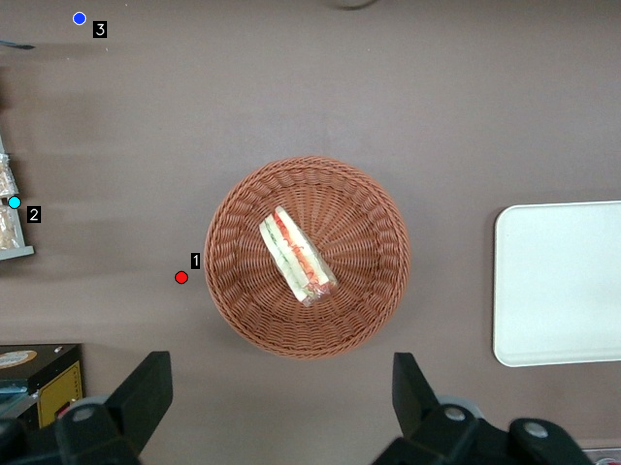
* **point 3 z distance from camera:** 54.4 centimetres.
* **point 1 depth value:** 59.0 centimetres.
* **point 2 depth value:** 55.3 centimetres.
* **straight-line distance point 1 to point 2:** 26.4 centimetres.
